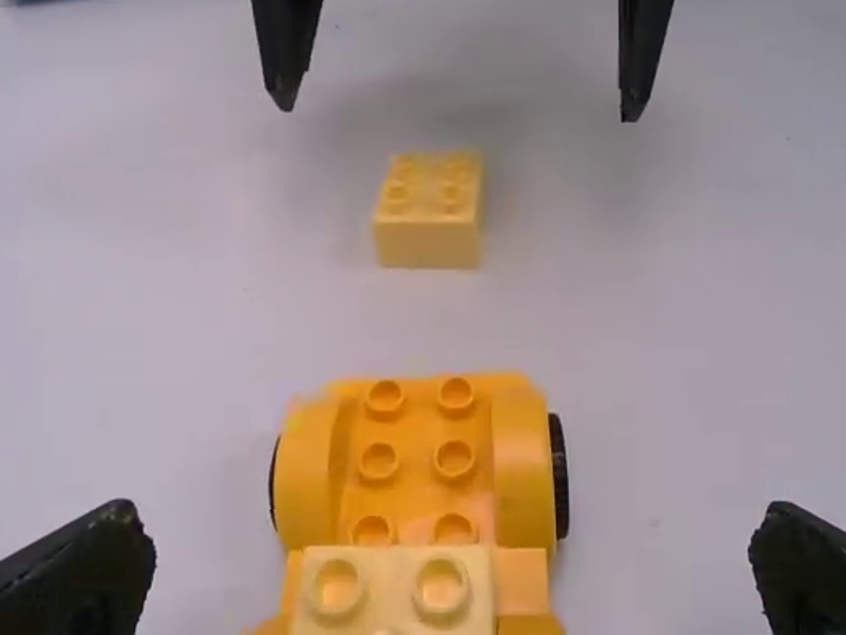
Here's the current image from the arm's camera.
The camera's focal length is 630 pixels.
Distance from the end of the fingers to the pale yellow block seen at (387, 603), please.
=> Approx. 0.017 m
